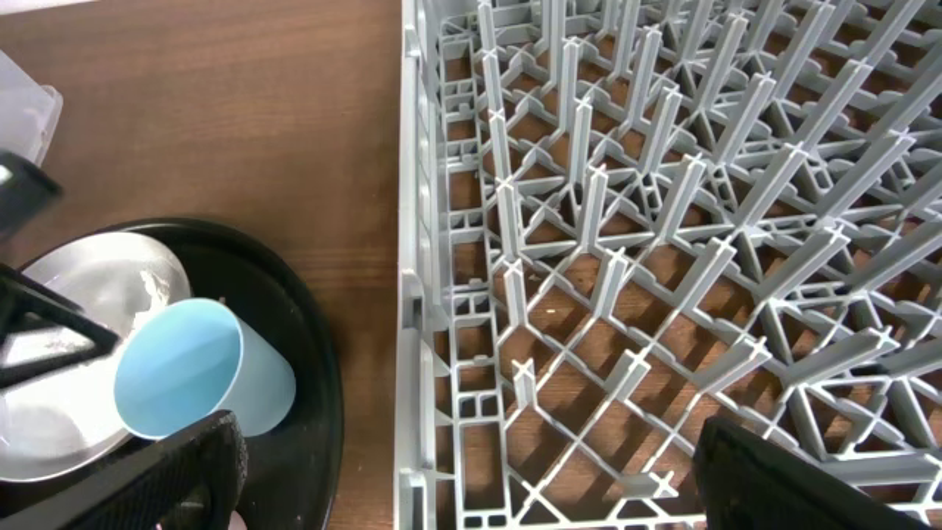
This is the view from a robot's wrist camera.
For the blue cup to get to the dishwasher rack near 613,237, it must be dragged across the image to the right.
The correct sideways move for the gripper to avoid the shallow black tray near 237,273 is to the right.
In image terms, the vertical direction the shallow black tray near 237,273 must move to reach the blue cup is down.
